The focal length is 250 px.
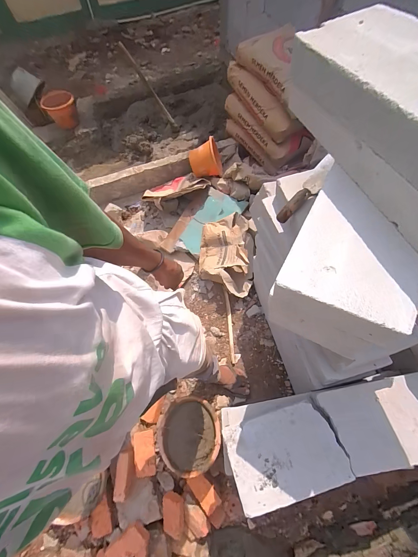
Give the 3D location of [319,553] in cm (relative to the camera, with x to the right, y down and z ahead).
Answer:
(39.8, 99.2, 89.5)

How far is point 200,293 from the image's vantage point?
4.410 feet

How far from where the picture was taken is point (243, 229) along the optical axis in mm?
1353

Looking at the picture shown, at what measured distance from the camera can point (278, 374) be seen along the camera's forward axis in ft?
3.678

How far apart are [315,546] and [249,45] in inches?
85.45

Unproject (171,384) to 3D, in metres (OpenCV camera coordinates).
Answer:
(-0.073, 0.209, 0.489)

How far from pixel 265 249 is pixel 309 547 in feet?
3.718

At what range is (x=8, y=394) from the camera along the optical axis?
0.408 ft

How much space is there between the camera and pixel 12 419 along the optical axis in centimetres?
12.9

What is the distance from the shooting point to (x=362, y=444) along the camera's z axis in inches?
24.60

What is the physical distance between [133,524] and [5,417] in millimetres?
1138

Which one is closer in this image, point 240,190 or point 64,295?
point 64,295

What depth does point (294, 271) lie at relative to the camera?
412 mm

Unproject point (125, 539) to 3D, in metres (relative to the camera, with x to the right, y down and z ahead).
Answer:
(-0.298, 0.930, 0.886)

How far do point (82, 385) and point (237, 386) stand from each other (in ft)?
3.373

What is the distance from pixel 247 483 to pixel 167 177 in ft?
5.171

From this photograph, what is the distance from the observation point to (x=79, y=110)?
212.6 cm

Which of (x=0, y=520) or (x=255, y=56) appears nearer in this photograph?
(x=0, y=520)

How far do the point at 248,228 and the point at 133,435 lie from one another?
3.661 ft

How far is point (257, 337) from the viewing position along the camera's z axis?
3.987 ft

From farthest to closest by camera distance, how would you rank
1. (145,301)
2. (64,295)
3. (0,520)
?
(145,301), (0,520), (64,295)

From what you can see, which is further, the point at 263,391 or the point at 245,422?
the point at 263,391

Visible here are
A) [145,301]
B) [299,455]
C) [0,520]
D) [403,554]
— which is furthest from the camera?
[403,554]
